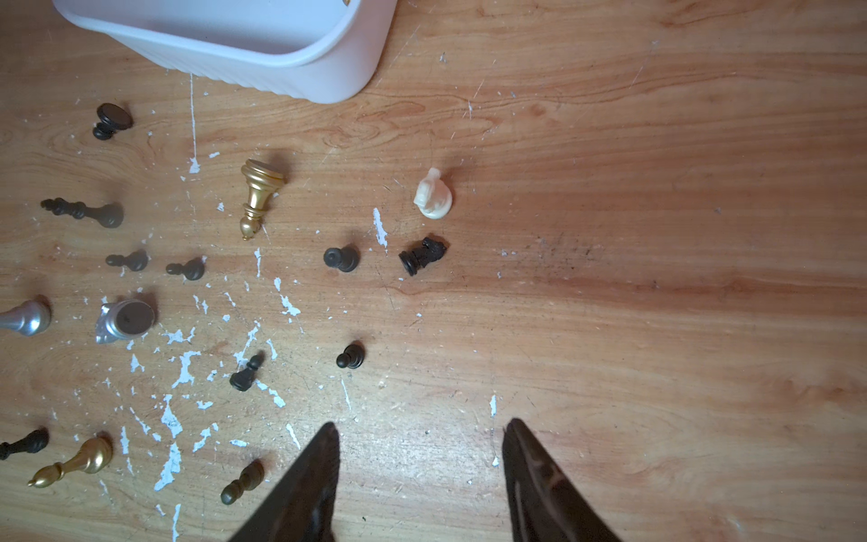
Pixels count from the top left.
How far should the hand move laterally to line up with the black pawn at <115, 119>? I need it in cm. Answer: Looks like 26.8cm to the left.
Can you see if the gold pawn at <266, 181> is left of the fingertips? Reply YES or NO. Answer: YES
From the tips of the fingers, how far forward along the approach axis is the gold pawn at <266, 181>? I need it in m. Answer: 0.159m ahead.
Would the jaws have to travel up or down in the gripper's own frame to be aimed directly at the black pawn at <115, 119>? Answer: Shift up.
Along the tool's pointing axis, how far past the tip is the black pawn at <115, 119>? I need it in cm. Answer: Estimated 22.1cm.
